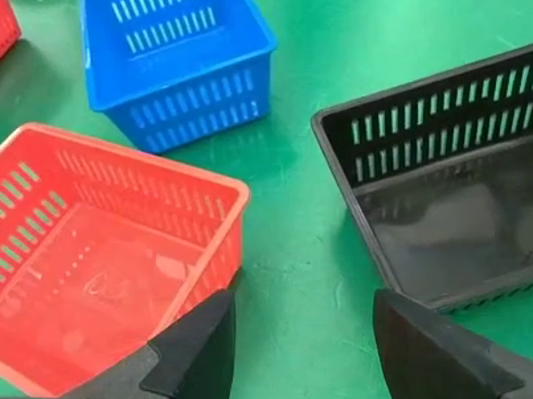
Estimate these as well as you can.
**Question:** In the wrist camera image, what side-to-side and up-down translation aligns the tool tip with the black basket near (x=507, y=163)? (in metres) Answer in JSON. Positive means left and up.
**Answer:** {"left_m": -0.123, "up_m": 0.014}

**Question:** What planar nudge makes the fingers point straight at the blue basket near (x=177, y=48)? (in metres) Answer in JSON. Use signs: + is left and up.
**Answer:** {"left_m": 0.085, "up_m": 0.084}

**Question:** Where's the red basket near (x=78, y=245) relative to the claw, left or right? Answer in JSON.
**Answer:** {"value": "left"}

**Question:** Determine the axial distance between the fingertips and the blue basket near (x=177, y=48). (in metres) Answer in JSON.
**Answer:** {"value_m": 0.297}

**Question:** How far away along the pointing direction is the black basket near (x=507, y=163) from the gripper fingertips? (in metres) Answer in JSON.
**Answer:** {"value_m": 0.140}

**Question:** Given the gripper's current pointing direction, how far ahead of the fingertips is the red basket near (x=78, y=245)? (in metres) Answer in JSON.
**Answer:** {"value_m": 0.144}

